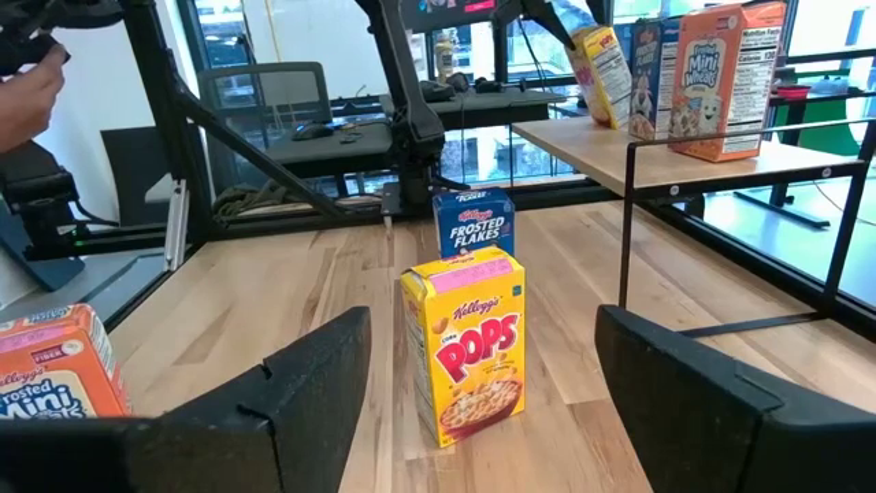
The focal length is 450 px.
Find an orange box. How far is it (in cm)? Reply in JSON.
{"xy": [59, 369], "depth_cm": 25.6}
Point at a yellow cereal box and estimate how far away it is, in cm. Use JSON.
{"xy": [463, 289], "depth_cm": 27.1}
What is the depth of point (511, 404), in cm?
32.4
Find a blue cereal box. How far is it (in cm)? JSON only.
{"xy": [472, 212], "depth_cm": 42.4}
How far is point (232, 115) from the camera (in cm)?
161.8
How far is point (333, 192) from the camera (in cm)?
111.2
